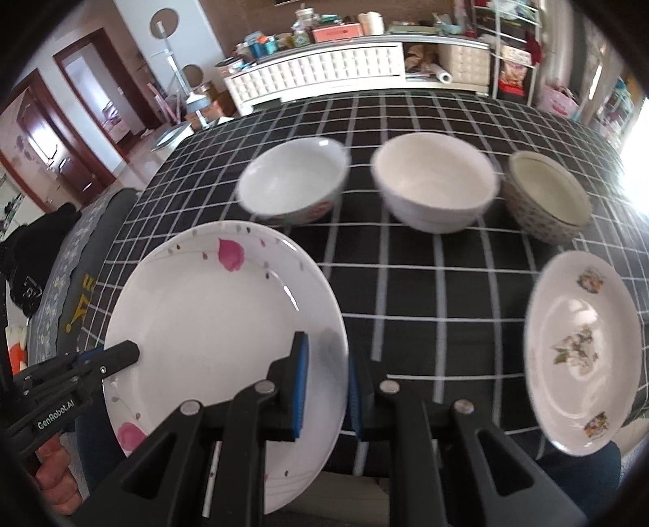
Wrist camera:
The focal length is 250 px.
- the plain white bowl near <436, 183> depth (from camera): 0.214 meters
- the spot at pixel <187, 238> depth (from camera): 0.153 meters
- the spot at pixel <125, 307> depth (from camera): 0.141 meters
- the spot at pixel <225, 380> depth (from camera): 0.133 meters
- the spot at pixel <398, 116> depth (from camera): 0.327 meters
